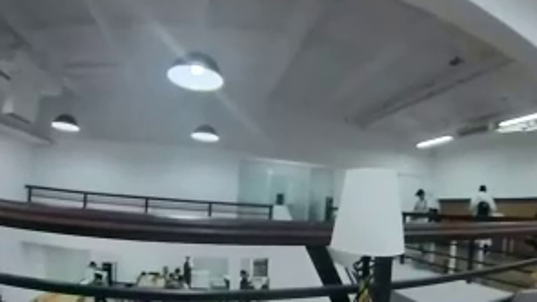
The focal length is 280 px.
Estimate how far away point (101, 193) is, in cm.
460.5
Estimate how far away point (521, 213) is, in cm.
484.3
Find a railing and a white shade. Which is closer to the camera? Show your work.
Railing: pixel (310, 235), depth ≈ 85.7 cm
White shade: pixel (370, 224), depth ≈ 52.6 cm
Compare the depths: 52.6 < 85.7
Closer to the camera: white shade
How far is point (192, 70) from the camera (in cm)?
223.1
